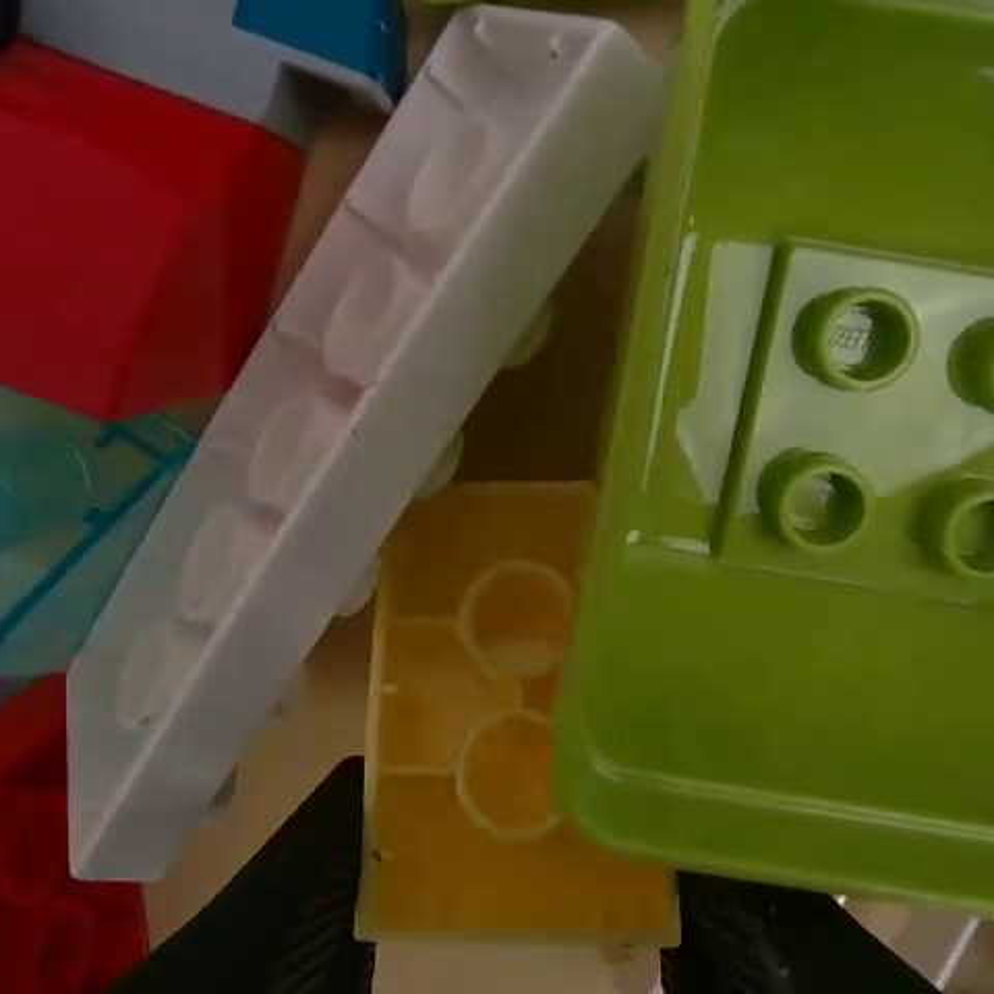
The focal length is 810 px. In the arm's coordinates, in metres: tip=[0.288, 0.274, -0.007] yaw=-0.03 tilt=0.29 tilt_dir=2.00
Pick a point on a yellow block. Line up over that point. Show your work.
Yellow block: at (479, 891)
Where the gripper would land: (519, 798)
Offset right in the picture ≈ -0.002 m
Offset up in the picture ≈ 0.000 m
Picture right, in the arm's axes = (cos(yaw), sin(yaw)) = (cos(-0.03), sin(-0.03)) = (1.000, -0.030)
Picture up, in the arm's axes = (-sin(yaw), cos(yaw)) = (0.030, 1.000)
Move = offset right × picture right + offset up × picture up = -0.002 × (1.000, -0.030) + 0.000 × (0.030, 1.000) = (-0.002, 0.000) m
New position = tip + move = (0.288, 0.274) + (-0.002, 0.000) = (0.286, 0.274) m
Length of the move = √((-0.002)² + 0.000²) = 0.002 m
Lined up before the move (within 0.02 m)? 0.002 < 0.02, so yes
